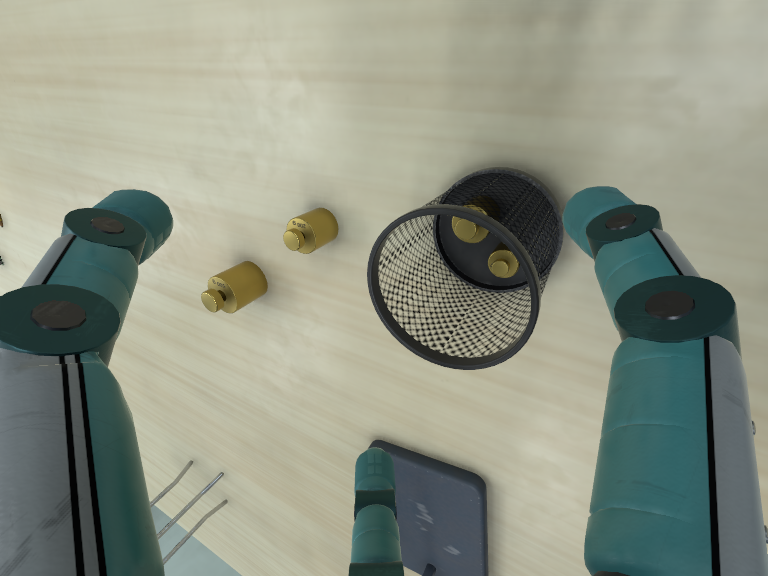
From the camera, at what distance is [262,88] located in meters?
0.28

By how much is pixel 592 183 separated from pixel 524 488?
27.2 cm

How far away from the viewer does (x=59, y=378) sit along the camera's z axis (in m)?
0.06

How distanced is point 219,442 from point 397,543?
615 mm

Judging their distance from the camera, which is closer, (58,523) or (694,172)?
(58,523)

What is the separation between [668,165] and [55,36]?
1.835ft

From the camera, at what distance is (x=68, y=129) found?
0.45 metres

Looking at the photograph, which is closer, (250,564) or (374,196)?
(374,196)

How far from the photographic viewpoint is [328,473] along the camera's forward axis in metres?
0.50

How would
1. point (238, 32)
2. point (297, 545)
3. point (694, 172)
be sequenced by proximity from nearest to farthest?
1. point (694, 172)
2. point (238, 32)
3. point (297, 545)

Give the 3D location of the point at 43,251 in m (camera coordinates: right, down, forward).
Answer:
(-0.615, -0.066, 0.664)

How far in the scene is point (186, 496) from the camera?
90.9 cm

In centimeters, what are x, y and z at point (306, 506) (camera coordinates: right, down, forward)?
(-12.3, 34.6, 58.3)

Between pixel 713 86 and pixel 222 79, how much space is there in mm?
321

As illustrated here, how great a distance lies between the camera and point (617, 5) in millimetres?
170

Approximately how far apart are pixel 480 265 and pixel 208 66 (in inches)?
10.71

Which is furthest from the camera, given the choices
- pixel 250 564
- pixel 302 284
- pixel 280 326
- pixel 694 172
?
pixel 250 564

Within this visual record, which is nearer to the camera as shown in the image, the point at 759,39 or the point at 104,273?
the point at 104,273

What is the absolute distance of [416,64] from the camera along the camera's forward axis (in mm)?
223

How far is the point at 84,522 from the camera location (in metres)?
0.04

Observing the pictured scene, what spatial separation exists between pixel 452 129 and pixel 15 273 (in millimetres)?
1026

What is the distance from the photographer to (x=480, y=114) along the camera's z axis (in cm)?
21.8

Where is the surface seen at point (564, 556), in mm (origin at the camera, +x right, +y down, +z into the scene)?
(169, 252, 345)
